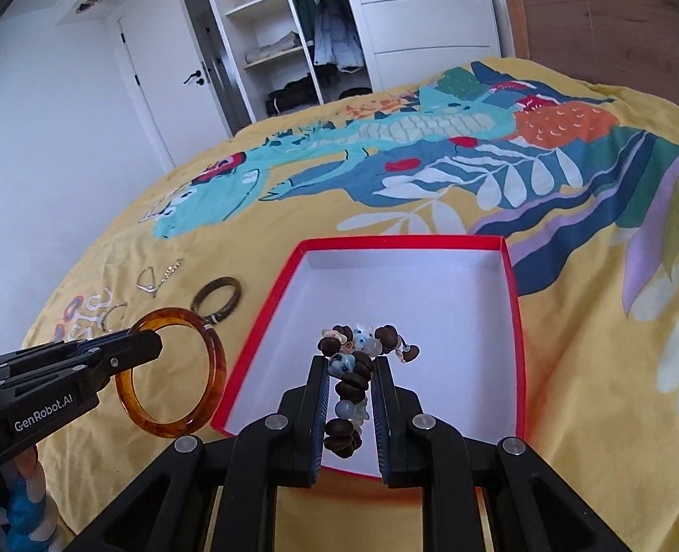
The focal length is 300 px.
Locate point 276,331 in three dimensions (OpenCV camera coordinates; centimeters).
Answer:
(-5.9, 5.1, 26.7)

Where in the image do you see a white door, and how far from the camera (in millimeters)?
(160,86), 1578 millimeters

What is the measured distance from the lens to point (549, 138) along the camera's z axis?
0.385 metres

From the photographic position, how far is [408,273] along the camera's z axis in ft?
0.937

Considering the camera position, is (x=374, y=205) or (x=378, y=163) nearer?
(x=374, y=205)

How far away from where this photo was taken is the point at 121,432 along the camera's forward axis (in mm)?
222

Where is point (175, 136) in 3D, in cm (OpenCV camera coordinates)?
(-129.9, -111.1, 189.9)

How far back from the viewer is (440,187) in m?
0.376

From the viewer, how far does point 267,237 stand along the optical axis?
0.410 m

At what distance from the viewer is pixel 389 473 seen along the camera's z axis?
6.3 centimetres

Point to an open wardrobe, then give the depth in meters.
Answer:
(295, 48), 1.234 meters

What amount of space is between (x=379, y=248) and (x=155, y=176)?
2.534 metres

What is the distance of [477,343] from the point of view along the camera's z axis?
20.9 cm

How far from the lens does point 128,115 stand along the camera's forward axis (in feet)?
5.552

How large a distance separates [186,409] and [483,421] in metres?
0.253

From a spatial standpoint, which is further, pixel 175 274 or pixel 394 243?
pixel 175 274

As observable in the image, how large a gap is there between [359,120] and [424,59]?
84.7 centimetres

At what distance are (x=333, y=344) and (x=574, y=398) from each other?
16.8 centimetres

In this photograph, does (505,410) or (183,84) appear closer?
(505,410)
